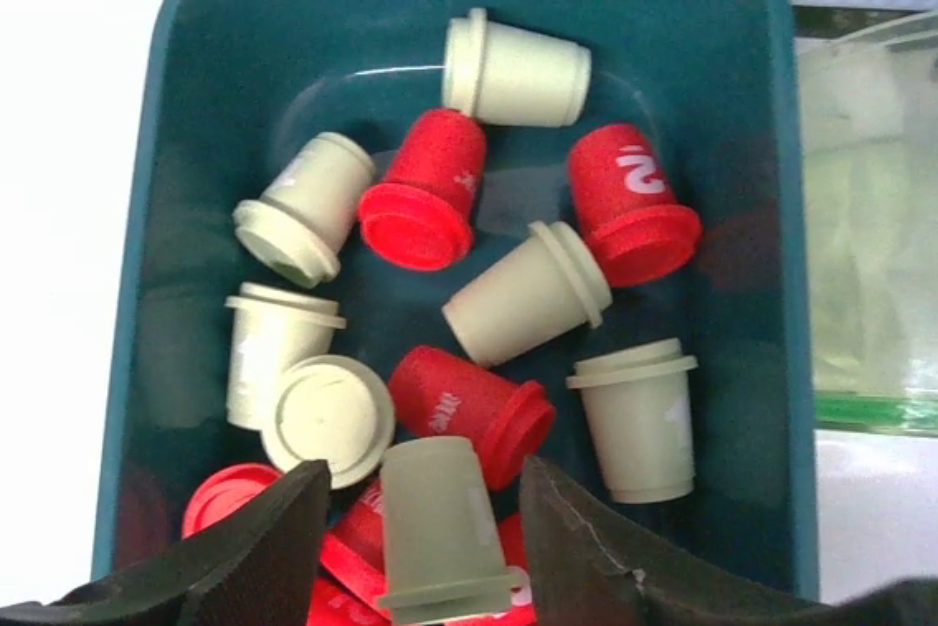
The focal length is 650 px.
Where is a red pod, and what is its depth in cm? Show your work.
Pixel: (413, 215)
Edges: (409, 266), (432, 111)
Size in the image = √((432 − 409)² + (266 − 111)²) = 157 px
Physical size ≈ 4.8 cm
Depth = focal length × physical size / size in the image = 650 × 4.8 / 157 = 19.9 cm
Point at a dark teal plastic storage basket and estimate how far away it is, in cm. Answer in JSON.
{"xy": [248, 75], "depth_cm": 20.5}
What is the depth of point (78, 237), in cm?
23.7
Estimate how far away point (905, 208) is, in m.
0.15
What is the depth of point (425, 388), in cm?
18.9
